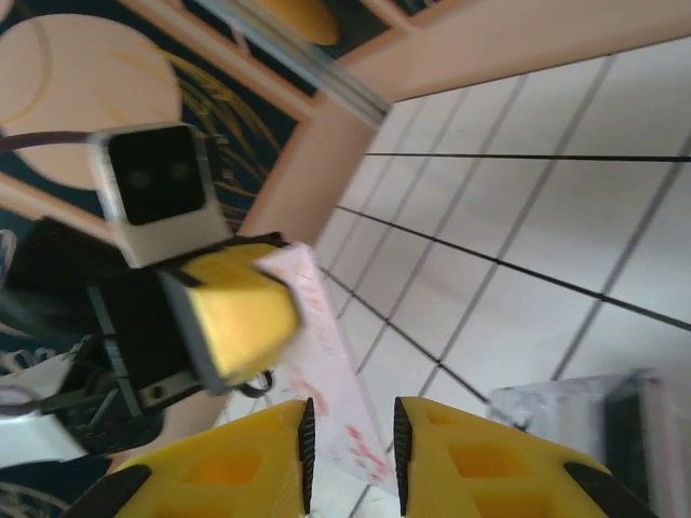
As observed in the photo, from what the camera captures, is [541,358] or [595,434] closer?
[595,434]

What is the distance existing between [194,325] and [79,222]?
2.065 feet

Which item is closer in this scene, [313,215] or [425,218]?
[425,218]

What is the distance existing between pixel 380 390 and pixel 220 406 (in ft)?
1.51

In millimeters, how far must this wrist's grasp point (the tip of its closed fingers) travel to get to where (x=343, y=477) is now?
350

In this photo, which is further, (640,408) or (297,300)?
(640,408)

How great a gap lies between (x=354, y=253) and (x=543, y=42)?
32.5 cm

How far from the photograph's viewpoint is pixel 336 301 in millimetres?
575

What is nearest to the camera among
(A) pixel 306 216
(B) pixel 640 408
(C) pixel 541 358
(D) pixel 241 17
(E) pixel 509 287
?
(B) pixel 640 408

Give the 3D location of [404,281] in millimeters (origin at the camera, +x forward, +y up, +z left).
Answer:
(462, -19, -64)

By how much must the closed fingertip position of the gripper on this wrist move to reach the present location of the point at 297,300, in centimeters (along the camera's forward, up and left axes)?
(5.2, 2.2, 1.8)

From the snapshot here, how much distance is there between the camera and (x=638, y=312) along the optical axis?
0.25 meters

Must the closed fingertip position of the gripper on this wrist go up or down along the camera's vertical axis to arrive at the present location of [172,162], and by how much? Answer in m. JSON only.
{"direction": "up", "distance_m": 0.080}

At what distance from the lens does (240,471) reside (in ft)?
0.23

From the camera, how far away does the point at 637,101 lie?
312 millimetres

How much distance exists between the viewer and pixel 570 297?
0.29 m

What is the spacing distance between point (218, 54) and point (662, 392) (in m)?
0.73

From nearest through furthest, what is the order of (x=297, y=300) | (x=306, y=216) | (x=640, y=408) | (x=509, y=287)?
(x=297, y=300) < (x=640, y=408) < (x=509, y=287) < (x=306, y=216)

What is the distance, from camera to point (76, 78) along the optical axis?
62.5cm

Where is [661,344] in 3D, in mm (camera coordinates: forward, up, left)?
(231, -45, -173)

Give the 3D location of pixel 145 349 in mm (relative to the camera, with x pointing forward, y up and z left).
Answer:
(188, -38, 89)

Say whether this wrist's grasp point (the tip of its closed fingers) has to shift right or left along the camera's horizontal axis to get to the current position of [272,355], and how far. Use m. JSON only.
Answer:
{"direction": "left", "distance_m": 0.030}

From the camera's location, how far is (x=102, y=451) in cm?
29.2

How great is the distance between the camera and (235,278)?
153mm

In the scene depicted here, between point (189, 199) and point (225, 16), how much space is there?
598mm

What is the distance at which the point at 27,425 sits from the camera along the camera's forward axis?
10.77 inches

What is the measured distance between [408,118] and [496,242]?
0.33 meters
